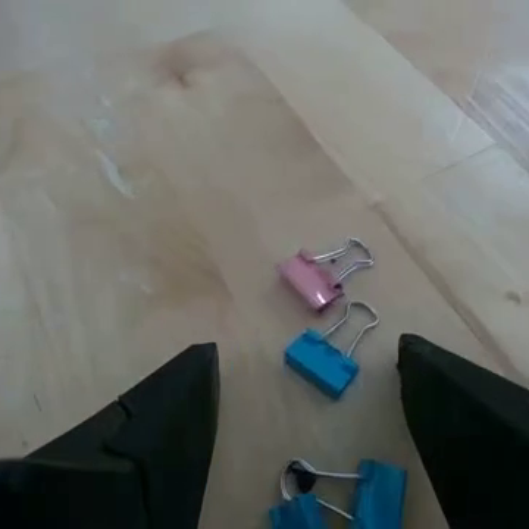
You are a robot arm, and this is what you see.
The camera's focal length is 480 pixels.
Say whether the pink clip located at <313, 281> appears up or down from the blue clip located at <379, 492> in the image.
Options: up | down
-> up
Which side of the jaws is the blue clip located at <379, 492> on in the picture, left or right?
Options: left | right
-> right
